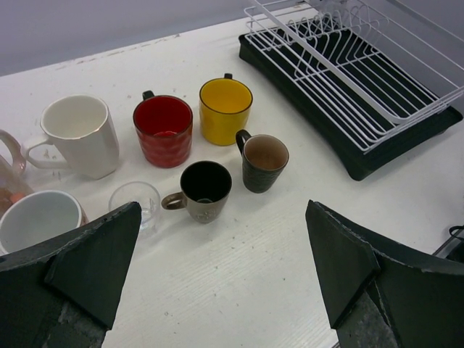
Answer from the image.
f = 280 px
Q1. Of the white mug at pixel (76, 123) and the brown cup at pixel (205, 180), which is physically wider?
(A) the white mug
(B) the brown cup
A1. A

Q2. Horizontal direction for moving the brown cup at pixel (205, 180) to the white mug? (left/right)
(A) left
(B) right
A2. A

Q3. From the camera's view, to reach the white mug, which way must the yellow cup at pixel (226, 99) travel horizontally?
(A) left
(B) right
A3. A

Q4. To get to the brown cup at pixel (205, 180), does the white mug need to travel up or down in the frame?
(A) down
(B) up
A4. A

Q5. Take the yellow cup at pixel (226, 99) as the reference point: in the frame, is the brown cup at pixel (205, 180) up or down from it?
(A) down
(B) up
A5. A

